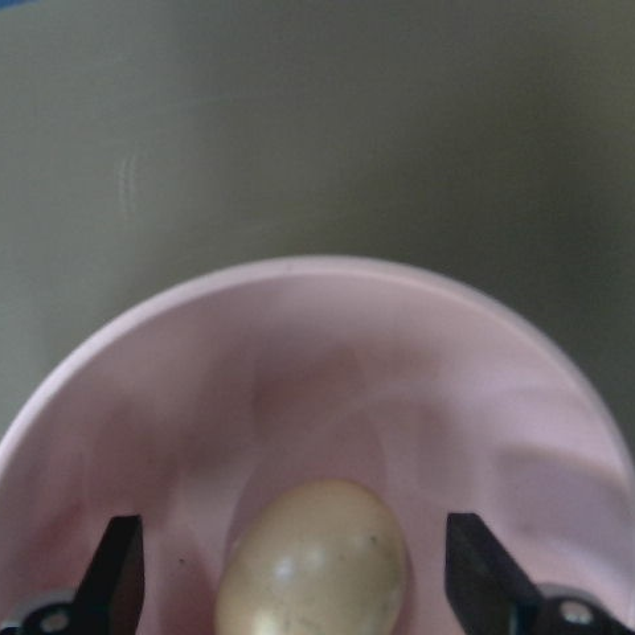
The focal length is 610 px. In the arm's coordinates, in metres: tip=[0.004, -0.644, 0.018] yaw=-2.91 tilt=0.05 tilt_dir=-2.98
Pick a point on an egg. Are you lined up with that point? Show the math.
Egg: pixel (315, 569)
Where the gripper would land: (291, 539)
Gap right in the picture ≈ 0.003 m
Gap up in the picture ≈ 0.001 m
Picture right, in the arm's axes = (cos(yaw), sin(yaw)) = (cos(-2.91), sin(-2.91)) = (-0.973, -0.230)
Picture up, in the arm's axes = (-sin(yaw), cos(yaw)) = (0.230, -0.973)
Move = gap right * picture right + gap up * picture up = 0.003 * (-0.973, -0.230) + 0.001 * (0.230, -0.973) = (-0.003, -0.002) m
Target = tip + move = (0.004, -0.644) + (-0.003, -0.002) = (0.001, -0.646) m
Length of the move = sqrt((-0.003)^2 + (-0.002)^2) = 0.004 m
Lined up (within 0.02 m)? 0.004 < 0.02, so yes
